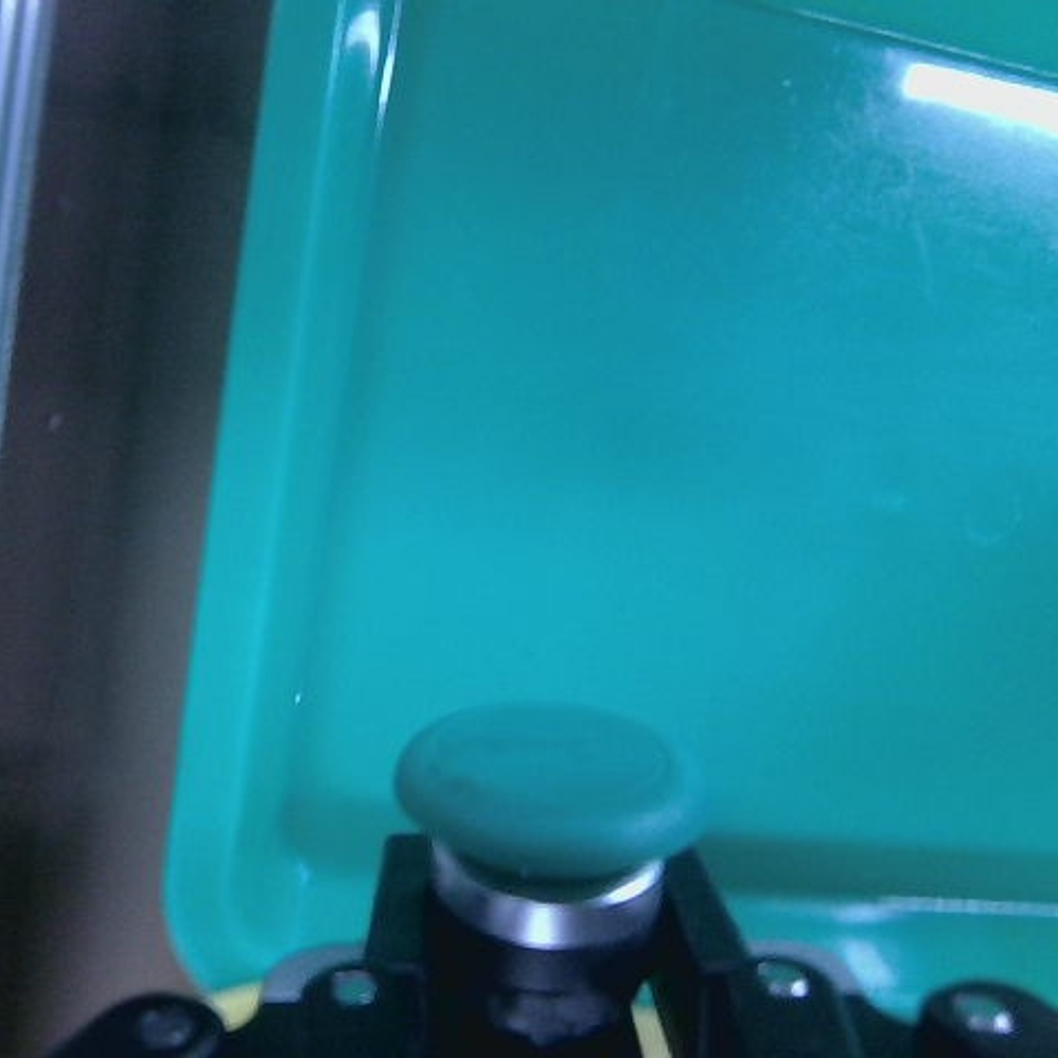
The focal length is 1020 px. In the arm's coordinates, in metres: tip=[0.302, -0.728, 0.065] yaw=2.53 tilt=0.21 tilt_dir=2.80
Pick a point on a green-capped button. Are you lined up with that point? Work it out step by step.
Green-capped button: pixel (538, 792)
Spot straight below the gripper: (540, 905)
Gap right in the image ≈ -0.006 m
Gap up in the image ≈ 0.025 m
Image right, in the arm's axes = (cos(yaw), sin(yaw)) = (cos(2.53), sin(2.53)) = (-0.819, 0.574)
Image up, in the arm's axes = (-sin(yaw), cos(yaw)) = (-0.574, -0.819)
Move = gap right · image right + gap up · image up = -0.006 · (-0.819, 0.574) + 0.025 · (-0.574, -0.819) = (-0.009, -0.024) m
New position = tip + move = (0.302, -0.728) + (-0.009, -0.024) = (0.293, -0.752) m
Distance to move = √((-0.009)² + (-0.024)²) = 0.026 m
Lined up (within 0.02 m)? 0.026 ≥ 0.02, so no
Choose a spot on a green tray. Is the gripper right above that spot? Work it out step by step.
Green tray: pixel (695, 353)
Spot straight below the gripper: (540, 905)
Gap right in the image ≈ 0.053 m
Gap up in the image ≈ 0.095 m
Image right, in the arm's axes = (cos(yaw), sin(yaw)) = (cos(2.53), sin(2.53)) = (-0.819, 0.574)
Image up, in the arm's axes = (-sin(yaw), cos(yaw)) = (-0.574, -0.819)
Move = gap right · image right + gap up · image up = 0.053 · (-0.819, 0.574) + 0.095 · (-0.574, -0.819) = (-0.098, -0.047) m
New position = tip + move = (0.302, -0.728) + (-0.098, -0.047) = (0.204, -0.775) m
Distance to move = √((-0.098)² + (-0.047)²) = 0.109 m
Lined up (within 0.02 m)? 0.109 ≥ 0.02, so no
